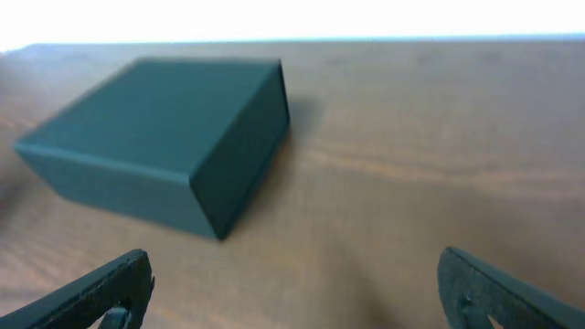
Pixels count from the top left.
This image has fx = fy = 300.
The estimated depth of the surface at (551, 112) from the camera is 32.2 cm.
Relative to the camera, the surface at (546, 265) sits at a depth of 20.7 cm.
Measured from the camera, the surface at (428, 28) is 50.1 cm away.
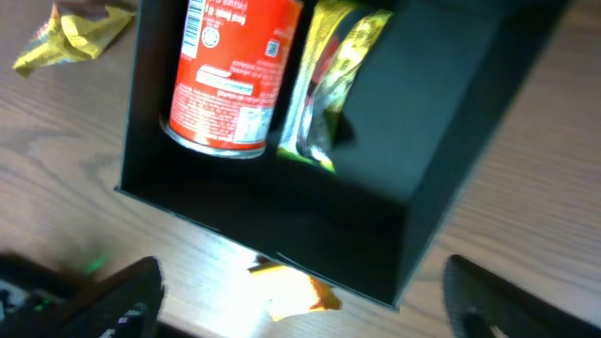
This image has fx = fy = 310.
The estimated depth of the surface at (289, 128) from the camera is 21.6 cm.
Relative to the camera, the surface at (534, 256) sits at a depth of 22.9 cm.
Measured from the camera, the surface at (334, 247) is 21.6 cm away.
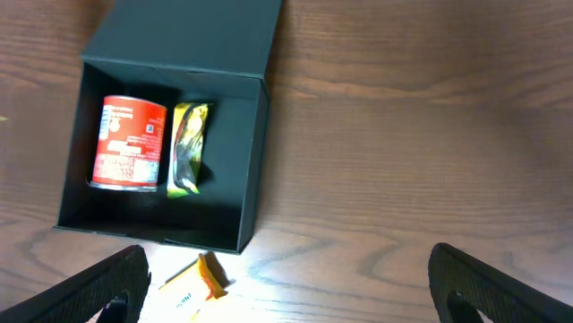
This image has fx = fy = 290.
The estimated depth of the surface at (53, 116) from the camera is 38.7 cm.
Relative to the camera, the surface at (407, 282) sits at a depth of 35.5 cm.
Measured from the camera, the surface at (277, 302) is 36.1 cm away.
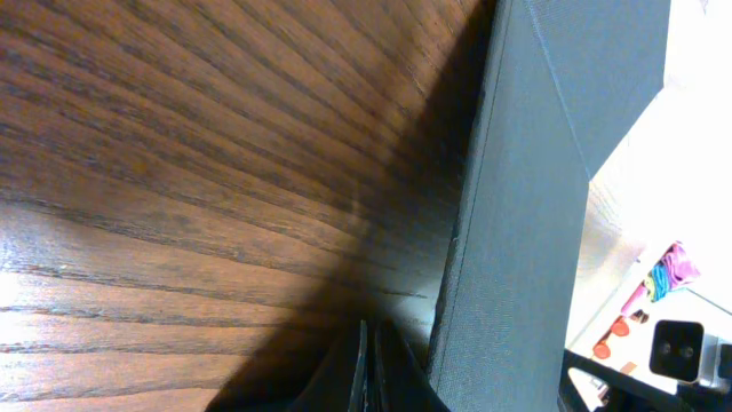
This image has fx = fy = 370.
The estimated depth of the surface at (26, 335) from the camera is 7.5 cm.
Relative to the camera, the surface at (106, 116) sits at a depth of 6.4 cm.
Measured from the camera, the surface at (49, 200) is 6.5 cm away.
